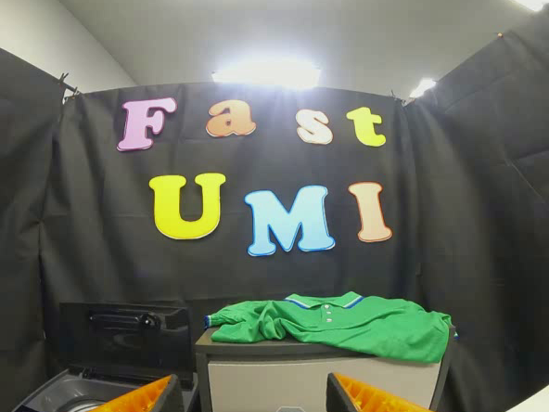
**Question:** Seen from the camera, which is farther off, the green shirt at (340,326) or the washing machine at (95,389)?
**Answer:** The washing machine sits farther back.

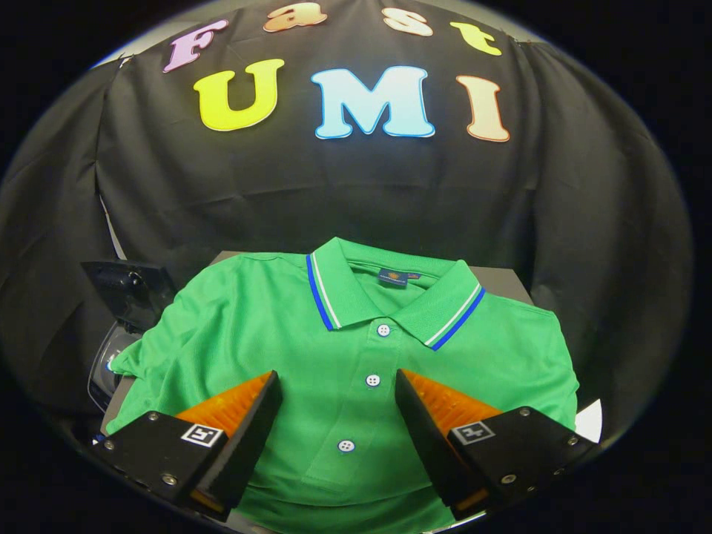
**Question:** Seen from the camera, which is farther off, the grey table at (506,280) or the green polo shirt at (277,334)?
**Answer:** The grey table sits farther back.

